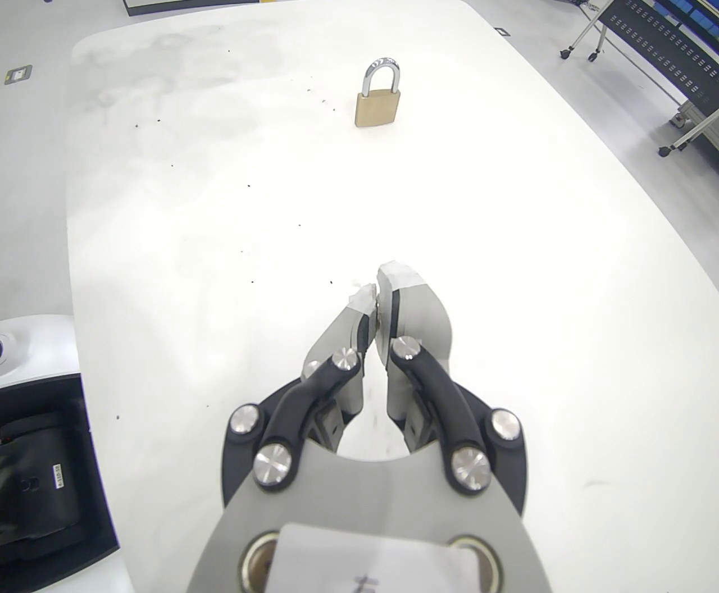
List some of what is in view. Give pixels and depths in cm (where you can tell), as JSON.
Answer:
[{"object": "white label", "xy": [360, 566]}, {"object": "lock", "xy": [378, 109], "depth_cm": 25.5}, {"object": "sticker", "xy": [57, 468]}, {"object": "black box", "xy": [39, 495]}]

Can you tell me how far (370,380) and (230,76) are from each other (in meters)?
0.310

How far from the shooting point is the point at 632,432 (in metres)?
0.190

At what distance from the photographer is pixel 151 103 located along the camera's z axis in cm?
23.0

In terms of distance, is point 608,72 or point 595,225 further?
point 608,72

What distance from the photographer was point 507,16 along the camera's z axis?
6.434 ft

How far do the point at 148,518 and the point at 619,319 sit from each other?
0.371 metres

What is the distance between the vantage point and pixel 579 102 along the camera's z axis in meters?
1.695

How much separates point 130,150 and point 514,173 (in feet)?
1.156

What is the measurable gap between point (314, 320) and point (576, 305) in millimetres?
217

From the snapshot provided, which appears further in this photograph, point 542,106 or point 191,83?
point 542,106

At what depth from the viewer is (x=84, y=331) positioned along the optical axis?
0.161 meters

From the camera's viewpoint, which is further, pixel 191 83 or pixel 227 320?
pixel 191 83

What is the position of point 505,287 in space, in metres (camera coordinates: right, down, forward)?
(0.116, 0.004, 0.217)

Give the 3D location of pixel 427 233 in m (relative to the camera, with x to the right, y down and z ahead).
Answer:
(0.055, -0.040, 0.223)

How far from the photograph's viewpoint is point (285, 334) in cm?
17.7

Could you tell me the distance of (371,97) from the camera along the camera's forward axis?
247 mm

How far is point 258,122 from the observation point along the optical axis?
23.7cm
